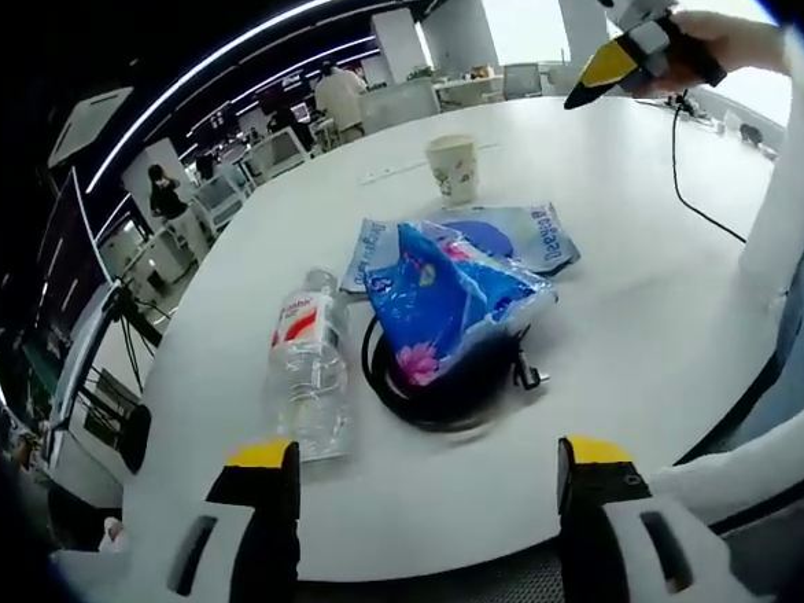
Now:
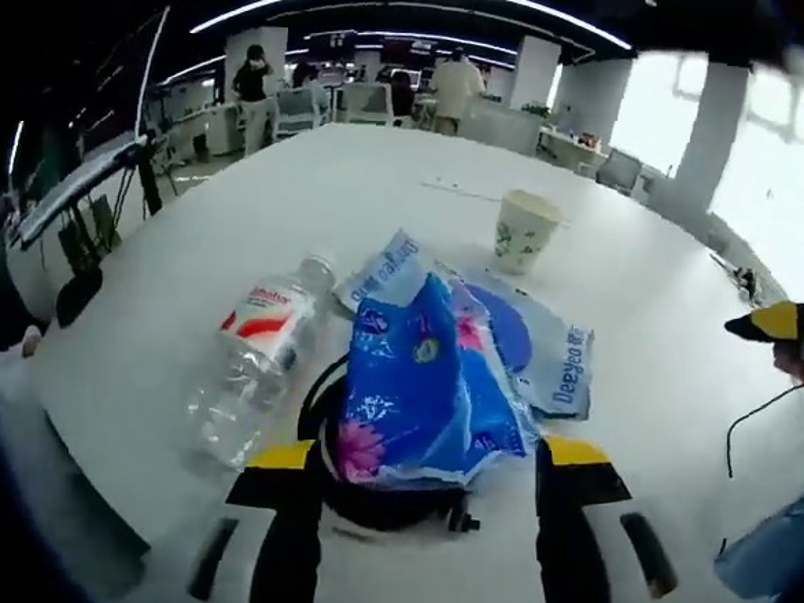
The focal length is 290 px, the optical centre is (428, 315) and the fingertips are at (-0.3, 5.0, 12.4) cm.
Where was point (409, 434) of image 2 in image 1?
[447, 326]
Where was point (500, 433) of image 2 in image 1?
[514, 293]
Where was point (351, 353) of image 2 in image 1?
[377, 313]
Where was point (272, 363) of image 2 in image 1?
[322, 344]
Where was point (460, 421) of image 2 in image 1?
[473, 292]
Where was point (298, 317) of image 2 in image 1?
[324, 305]
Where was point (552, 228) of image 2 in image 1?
[471, 149]
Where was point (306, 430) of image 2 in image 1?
[375, 385]
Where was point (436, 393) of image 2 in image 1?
[449, 292]
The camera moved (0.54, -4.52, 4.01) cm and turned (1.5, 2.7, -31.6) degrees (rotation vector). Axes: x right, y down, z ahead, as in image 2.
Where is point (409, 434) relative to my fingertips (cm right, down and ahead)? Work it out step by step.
Same point in image 1: (447, 326)
Lens distortion: too large to triangulate
Depth by eye ≈ 13.5 cm
Right of the camera ≈ -1.0 cm
Down from the camera ≈ 5.9 cm
Offset = (right, down, depth) − fingertips = (-1.0, 5.9, 13.5) − (-0.3, 5.0, 12.4) = (-0.7, 0.9, 1.1) cm
Is that point where the fingertips would close? maybe
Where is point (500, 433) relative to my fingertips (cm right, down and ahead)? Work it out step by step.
Same point in image 1: (514, 293)
Lens distortion: too large to triangulate
Depth by eye ≈ 14.7 cm
Right of the camera ≈ 3.9 cm
Down from the camera ≈ 6.5 cm
Offset = (right, down, depth) − fingertips = (3.9, 6.5, 14.7) − (-0.3, 5.0, 12.4) = (4.2, 1.5, 2.3) cm
Is that point where the fingertips would close? no
